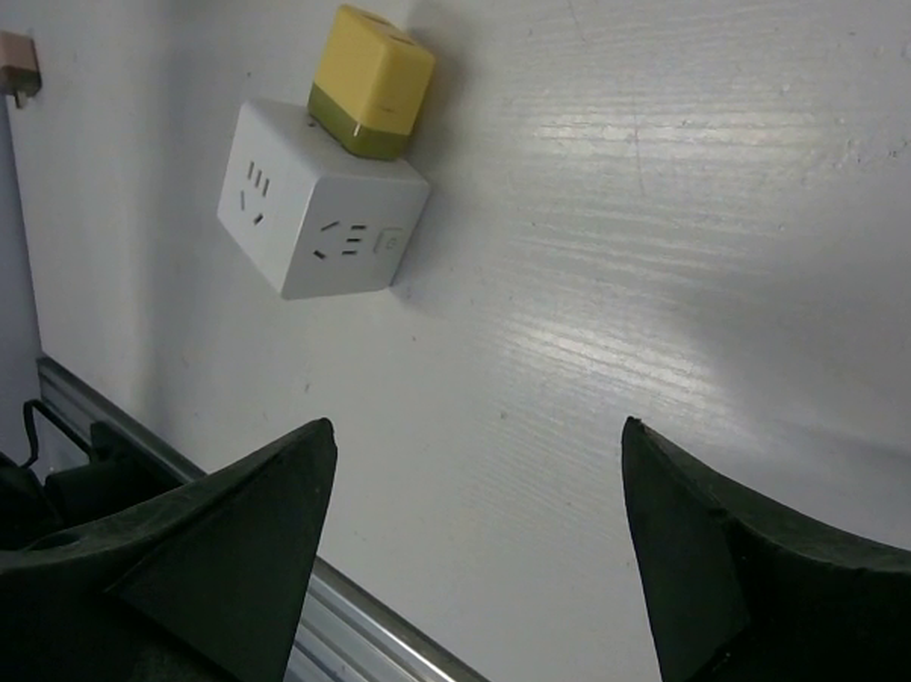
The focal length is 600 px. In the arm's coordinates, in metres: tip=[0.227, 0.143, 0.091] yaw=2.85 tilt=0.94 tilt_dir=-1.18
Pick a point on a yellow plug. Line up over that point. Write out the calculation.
Yellow plug: pixel (373, 82)
Spot straight below the gripper: (636, 376)
Offset right in the picture ≈ -0.095 m
Offset up in the picture ≈ 0.106 m
Picture right, in the arm's axes = (cos(yaw), sin(yaw)) = (cos(2.85), sin(2.85)) = (-0.958, 0.287)
Picture up, in the arm's axes = (-sin(yaw), cos(yaw)) = (-0.287, -0.958)
Move = offset right × picture right + offset up × picture up = -0.095 × (-0.958, 0.287) + 0.106 × (-0.287, -0.958) = (0.061, -0.129) m
New position = tip + move = (0.227, 0.143) + (0.061, -0.129) = (0.288, 0.014) m
Distance to move = √(0.061² + (-0.129)²) = 0.143 m
Lined up before the move (within 0.02 m)? 0.143 ≥ 0.02, so no
